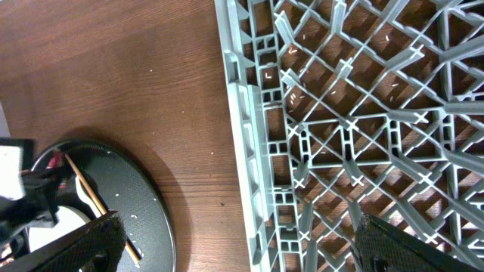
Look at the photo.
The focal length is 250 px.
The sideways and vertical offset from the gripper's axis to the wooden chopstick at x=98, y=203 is 25.8 cm left and 22.5 cm down.
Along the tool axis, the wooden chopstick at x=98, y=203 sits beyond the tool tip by 27.7 cm.
